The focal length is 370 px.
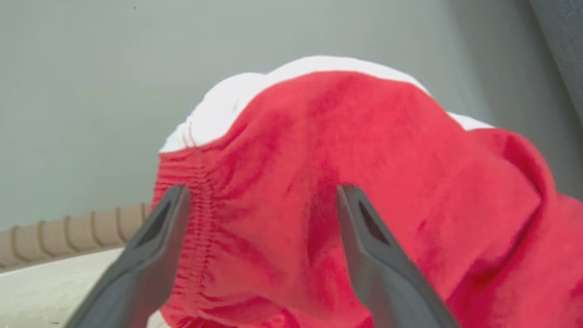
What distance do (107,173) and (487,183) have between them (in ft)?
0.70

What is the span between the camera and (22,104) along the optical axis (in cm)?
22.4

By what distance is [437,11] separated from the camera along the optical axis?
31.9cm

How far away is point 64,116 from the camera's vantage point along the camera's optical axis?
0.754 ft

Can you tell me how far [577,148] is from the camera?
32.9 cm

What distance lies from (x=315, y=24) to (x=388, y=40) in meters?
0.06

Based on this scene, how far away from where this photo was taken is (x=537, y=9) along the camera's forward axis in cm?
29.5

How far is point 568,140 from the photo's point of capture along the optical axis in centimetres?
32.9

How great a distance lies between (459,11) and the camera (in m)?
0.32

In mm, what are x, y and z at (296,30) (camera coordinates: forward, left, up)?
(283, -4, 100)

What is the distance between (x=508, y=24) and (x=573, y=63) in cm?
7.7

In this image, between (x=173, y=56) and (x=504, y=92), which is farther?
(x=504, y=92)

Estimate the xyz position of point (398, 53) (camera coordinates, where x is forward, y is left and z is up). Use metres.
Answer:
(0.303, -0.085, 0.088)

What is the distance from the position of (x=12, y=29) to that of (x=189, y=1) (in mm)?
119

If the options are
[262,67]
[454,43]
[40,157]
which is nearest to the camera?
[40,157]

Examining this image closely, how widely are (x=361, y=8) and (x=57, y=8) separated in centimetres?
22.1

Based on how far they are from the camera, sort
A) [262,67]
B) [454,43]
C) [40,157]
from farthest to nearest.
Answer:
[454,43]
[262,67]
[40,157]

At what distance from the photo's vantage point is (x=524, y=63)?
0.33 meters

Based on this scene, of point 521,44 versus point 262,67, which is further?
point 521,44

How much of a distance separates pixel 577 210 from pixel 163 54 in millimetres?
244

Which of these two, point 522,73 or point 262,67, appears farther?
point 522,73

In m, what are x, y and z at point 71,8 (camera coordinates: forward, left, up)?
(0.240, 0.148, 0.105)

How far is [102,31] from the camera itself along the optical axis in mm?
244
